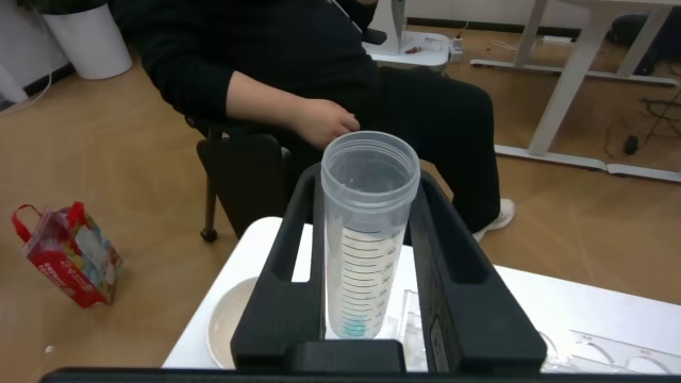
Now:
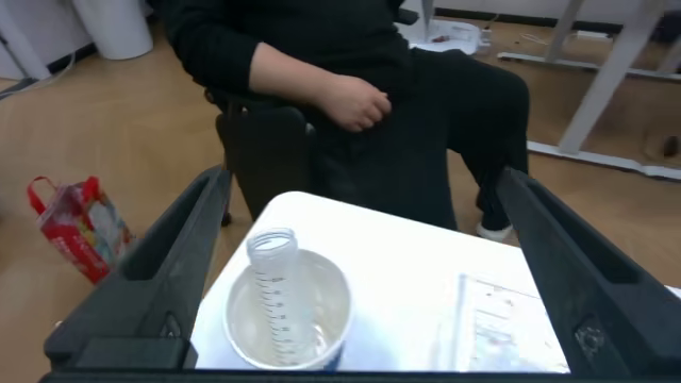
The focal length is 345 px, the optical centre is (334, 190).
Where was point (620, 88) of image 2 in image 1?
[581, 91]
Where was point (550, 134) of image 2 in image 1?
[522, 137]
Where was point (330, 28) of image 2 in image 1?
[300, 56]
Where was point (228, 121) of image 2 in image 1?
[208, 146]
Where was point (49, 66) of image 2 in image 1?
[26, 88]
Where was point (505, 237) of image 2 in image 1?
[481, 239]
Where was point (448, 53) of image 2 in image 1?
[414, 71]
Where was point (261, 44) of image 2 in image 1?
[235, 74]
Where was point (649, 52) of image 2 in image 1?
[607, 55]
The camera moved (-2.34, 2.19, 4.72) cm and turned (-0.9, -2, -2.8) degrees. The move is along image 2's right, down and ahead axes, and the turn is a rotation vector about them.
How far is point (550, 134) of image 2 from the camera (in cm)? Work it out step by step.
Match in image 1: (522, 137)
Lens distortion: small
With the camera's turn undone = (522, 137) rotated by (0.9, 2, 2.8) degrees = (541, 140)
Disparity in x = 541 - 550 = -9 px, too small to triangulate
Estimated depth ≈ 163.5 cm
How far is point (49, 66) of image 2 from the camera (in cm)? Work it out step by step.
Match in image 1: (26, 88)
Lens distortion: small
With the camera's turn undone = (26, 88) rotated by (0.9, 2, 2.8) degrees = (51, 71)
Disparity in y = 71 - 66 = 5 px, too small to triangulate
Estimated depth ≈ 222.1 cm
